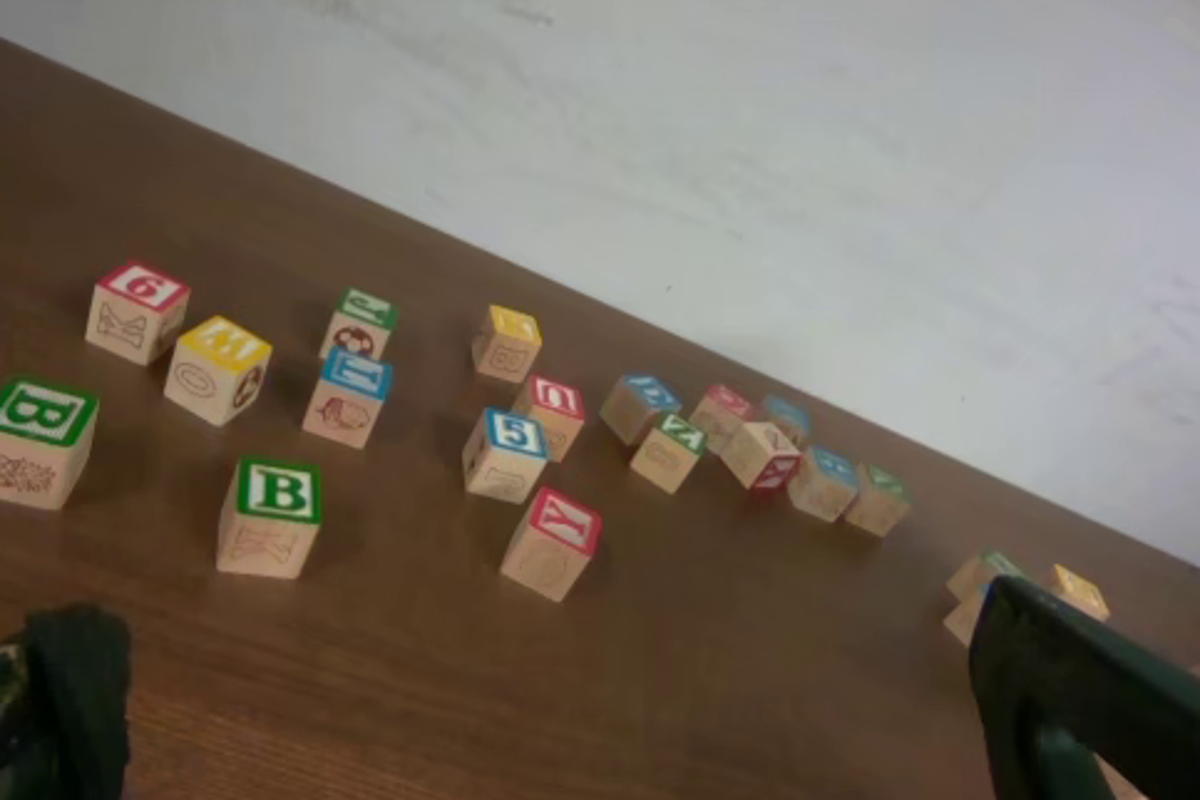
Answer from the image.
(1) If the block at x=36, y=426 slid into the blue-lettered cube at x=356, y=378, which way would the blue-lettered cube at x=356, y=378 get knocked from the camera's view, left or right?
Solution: right
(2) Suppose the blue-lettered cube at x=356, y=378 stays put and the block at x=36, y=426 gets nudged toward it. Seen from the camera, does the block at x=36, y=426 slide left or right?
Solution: right
